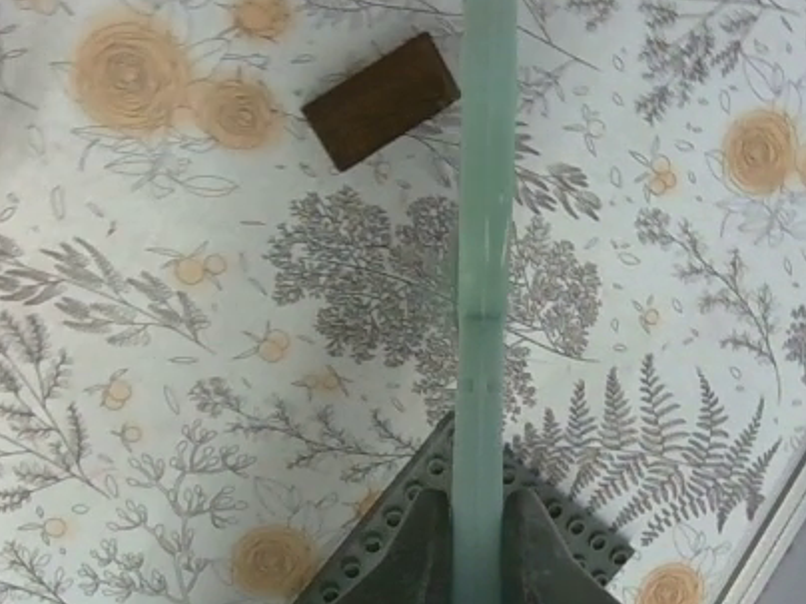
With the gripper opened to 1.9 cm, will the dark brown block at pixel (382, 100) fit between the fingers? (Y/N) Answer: N
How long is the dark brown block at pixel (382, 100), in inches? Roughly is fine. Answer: Probably 2 in.
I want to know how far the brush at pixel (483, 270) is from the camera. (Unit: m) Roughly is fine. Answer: Its depth is about 0.13 m.
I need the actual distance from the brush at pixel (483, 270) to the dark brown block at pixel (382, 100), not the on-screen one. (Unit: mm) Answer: About 246 mm.
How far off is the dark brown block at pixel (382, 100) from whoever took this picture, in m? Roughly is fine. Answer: 0.35 m.
